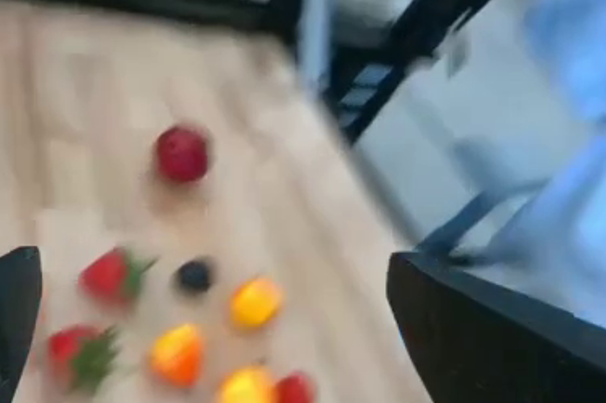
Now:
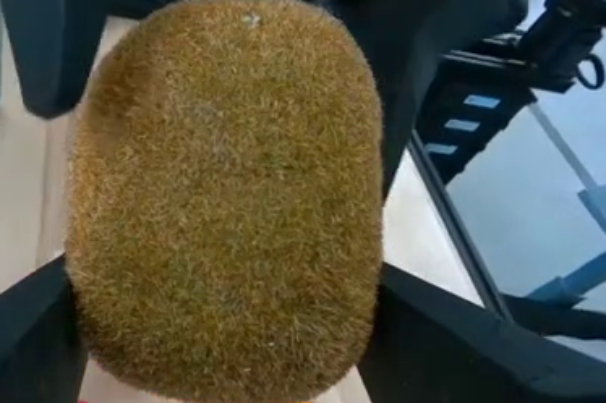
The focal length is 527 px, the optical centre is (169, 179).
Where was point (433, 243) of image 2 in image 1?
[347, 188]
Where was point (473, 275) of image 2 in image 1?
[381, 211]
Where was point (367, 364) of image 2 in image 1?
on the gripper
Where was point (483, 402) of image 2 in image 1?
on the gripper
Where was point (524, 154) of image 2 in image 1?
[407, 127]
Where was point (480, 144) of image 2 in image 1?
[372, 114]
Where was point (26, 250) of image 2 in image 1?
[6, 212]
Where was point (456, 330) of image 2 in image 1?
on the gripper
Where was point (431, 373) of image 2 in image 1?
on the gripper
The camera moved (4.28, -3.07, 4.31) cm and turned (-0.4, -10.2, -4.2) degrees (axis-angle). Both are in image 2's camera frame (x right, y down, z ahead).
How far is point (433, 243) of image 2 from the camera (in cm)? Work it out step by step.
Match in image 1: (347, 188)
Lens distortion: small
Corrected for the turn = (347, 188) rotated by (0.4, 10.2, 4.2) degrees = (458, 203)
Shift in y = 203 - 243 = -40 px
Pixels from centre = 203 - 179 = 24 px
Depth = (focal length * move down - pixels from centre * move ahead) / shift = (527 * (-3.07) - 24 * 4.31) / (-40) = (-1617.89 - 103.44) / (-40) = -1721.33 / (-40) = 43.0 cm
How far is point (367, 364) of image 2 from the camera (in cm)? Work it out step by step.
Match in image 1: it moves with the camera, so can't triangulate
Depth ~ 9.3 cm
